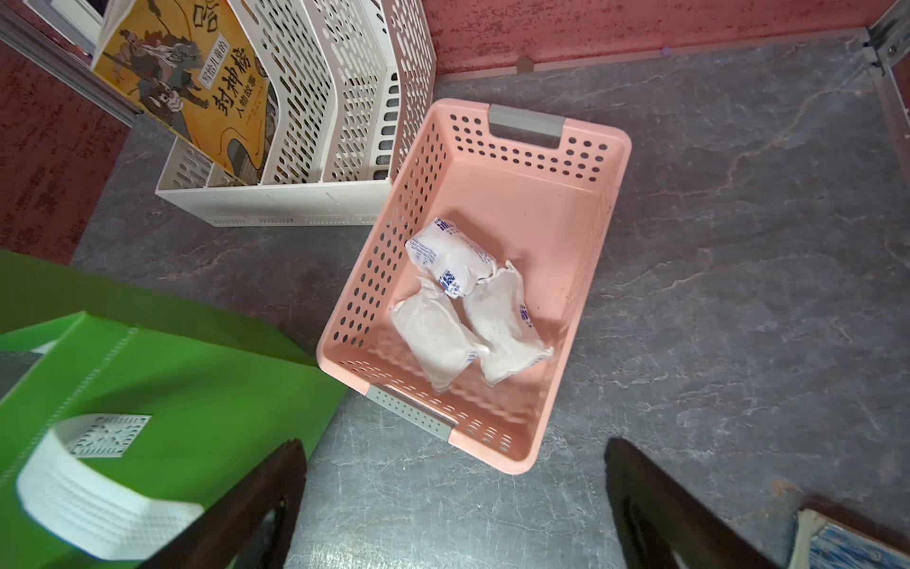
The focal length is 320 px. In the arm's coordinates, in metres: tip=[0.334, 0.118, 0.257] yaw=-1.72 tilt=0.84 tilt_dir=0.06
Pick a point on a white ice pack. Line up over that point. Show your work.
White ice pack: at (443, 253)
Spot straight below the gripper: (510, 424)
Error right in the image ≈ -0.058 m
Error up in the image ≈ 0.156 m
Image right, in the arm's axes = (cos(yaw), sin(yaw)) = (cos(-1.72), sin(-1.72)) = (-0.149, -0.989)
Image up, in the arm's axes = (-sin(yaw), cos(yaw)) = (0.989, -0.149)
Move = error right * image right + error up * image up = -0.058 * (-0.149, -0.989) + 0.156 * (0.989, -0.149) = (0.163, 0.034) m
New position = tip + move = (0.334, 0.118) + (0.163, 0.034) = (0.497, 0.152) m
Length of the move = sqrt(0.163^2 + 0.034^2) = 0.167 m
Lined up already (within 0.02 m)? 0.167 >= 0.02, so no
